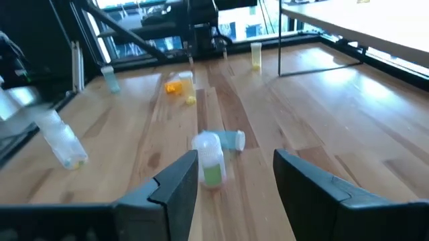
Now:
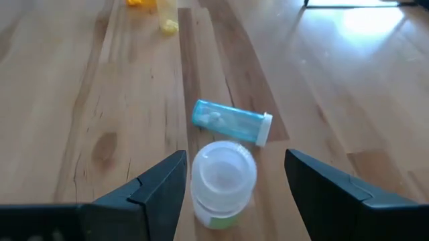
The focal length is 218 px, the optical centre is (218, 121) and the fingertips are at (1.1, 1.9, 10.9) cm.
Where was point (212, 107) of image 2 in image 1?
[212, 132]
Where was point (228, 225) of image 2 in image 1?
[217, 185]
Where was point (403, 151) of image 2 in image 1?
[334, 146]
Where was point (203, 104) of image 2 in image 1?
[206, 132]
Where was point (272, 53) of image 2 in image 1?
[254, 105]
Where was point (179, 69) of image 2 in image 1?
[196, 120]
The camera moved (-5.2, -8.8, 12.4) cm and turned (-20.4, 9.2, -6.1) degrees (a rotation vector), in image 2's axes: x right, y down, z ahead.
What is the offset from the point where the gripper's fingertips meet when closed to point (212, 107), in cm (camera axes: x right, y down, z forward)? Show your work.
Same point in image 1: (212, 132)
Lens distortion: small
Corrected for the turn = (212, 132) rotated by (20.4, -9.2, 6.1) degrees = (178, 49)
Shift in y = 49 - 107 = -58 px
Pixels from centre = 49 - 121 = -72 px
Depth = (focal length * move down - pixels from centre * move ahead) / shift = (218 * (-8.8) - (-72) * 12.4) / (-58) = (-1918.4 - (-892.8)) / (-58) = -1025.6 / (-58) = 17.7 cm
Right of the camera = (x - centre x) * depth / focal length = (212 - 218) * 17.7 / 218 = -0.5 cm
Down from the camera = (y - centre y) * depth / focal length = (107 - 121) * 17.7 / 218 = -1.1 cm
From the fingertips = (right, down, depth) - fingertips = (-0.5, -1.1, 17.7) - (1.1, 1.9, 10.9) = (-1.6, -3.0, 6.8) cm
Between the fingers? no
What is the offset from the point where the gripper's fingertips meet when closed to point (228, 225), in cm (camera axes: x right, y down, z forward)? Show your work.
Same point in image 1: (217, 185)
Lens distortion: small
Corrected for the turn = (217, 185) rotated by (20.4, -9.2, 6.1) degrees = (179, 104)
Shift in y = 104 - 225 = -121 px
Pixels from centre = 104 - 121 = -17 px
Depth = (focal length * move down - pixels from centre * move ahead) / shift = (218 * (-8.8) - (-17) * 12.4) / (-121) = (-1918.4 - (-210.8)) / (-121) = -1707.6 / (-121) = 14.1 cm
Right of the camera = (x - centre x) * depth / focal length = (228 - 218) * 14.1 / 218 = 0.6 cm
Down from the camera = (y - centre y) * depth / focal length = (225 - 121) * 14.1 / 218 = 6.7 cm
From the fingertips = (right, down, depth) - fingertips = (0.6, 6.7, 14.1) - (1.1, 1.9, 10.9) = (-0.5, 4.8, 3.2) cm
Between the fingers? no
